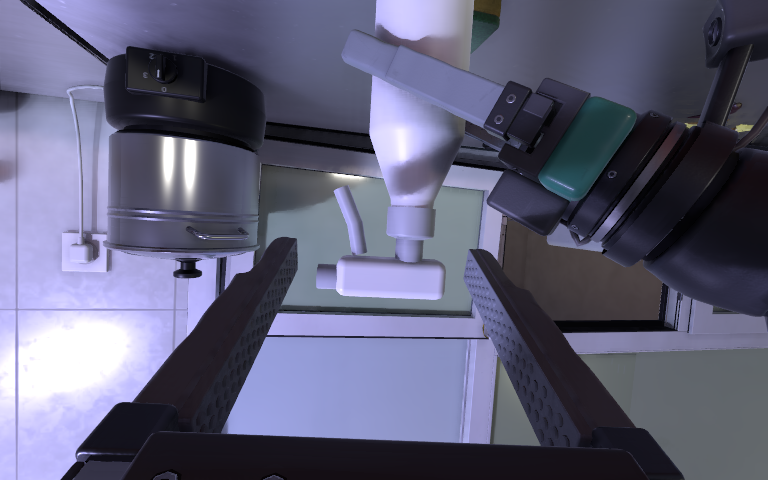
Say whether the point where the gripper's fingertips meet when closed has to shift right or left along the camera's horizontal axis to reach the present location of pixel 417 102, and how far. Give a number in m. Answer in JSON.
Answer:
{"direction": "right", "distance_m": 0.019}

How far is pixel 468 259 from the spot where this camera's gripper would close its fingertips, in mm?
41

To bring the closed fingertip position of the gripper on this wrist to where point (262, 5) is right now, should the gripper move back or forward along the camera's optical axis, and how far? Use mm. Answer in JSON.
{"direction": "forward", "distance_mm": 184}

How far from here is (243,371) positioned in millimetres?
100

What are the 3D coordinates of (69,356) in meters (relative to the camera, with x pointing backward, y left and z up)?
(-0.757, 0.686, -0.254)

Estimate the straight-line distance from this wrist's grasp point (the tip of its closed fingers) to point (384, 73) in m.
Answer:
0.099

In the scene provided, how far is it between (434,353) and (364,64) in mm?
926

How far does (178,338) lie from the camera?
31.66 inches

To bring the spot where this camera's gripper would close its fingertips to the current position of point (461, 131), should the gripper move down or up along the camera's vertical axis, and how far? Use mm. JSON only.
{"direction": "up", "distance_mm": 73}

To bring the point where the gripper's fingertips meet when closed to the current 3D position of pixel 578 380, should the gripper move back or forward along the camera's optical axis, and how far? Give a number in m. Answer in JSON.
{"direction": "back", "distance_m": 0.080}

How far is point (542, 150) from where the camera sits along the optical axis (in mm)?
149

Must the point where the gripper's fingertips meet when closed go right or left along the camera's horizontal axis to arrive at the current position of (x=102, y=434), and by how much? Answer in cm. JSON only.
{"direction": "left", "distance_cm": 5.0}

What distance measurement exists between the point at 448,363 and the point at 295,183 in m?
0.662

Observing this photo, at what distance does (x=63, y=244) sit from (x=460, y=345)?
990 mm

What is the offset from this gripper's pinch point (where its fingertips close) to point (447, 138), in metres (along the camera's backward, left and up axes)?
(-0.031, -0.037, 0.067)

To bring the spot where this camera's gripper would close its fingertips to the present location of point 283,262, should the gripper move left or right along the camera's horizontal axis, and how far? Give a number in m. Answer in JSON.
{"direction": "left", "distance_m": 0.040}

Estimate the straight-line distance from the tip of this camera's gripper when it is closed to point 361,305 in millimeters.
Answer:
705

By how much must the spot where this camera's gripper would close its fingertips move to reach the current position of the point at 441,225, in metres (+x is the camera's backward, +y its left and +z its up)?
(-0.719, -0.148, 0.046)

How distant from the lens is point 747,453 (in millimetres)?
1298

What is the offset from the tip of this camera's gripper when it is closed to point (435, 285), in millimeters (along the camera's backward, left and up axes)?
(-49, -33, -19)
